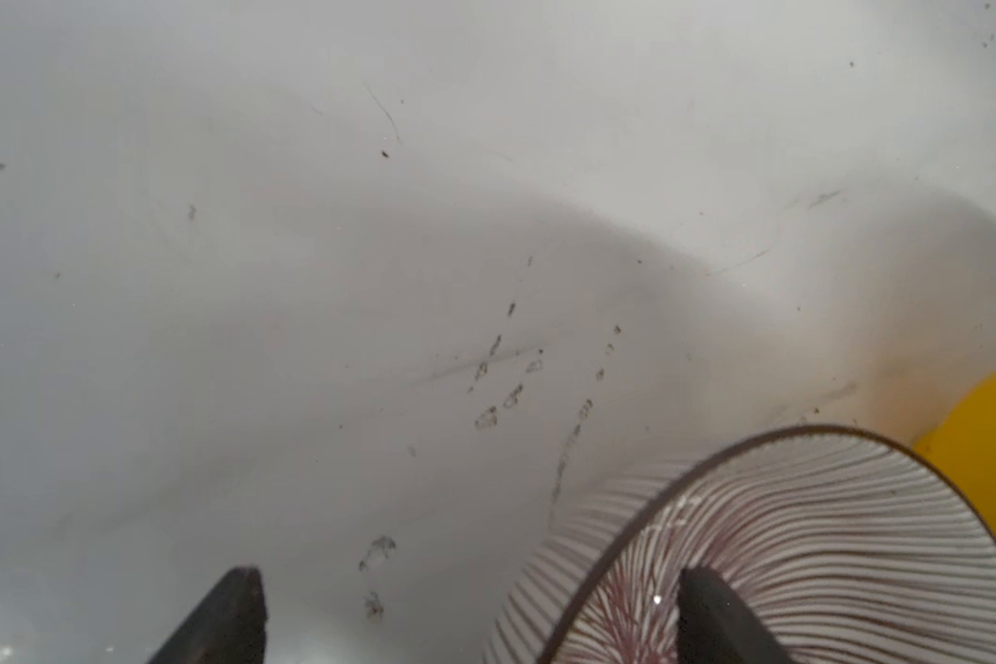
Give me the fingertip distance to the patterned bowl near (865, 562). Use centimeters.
roughly 9.3 cm
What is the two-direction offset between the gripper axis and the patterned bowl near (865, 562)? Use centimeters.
right by 8.3 cm and down by 2.9 cm
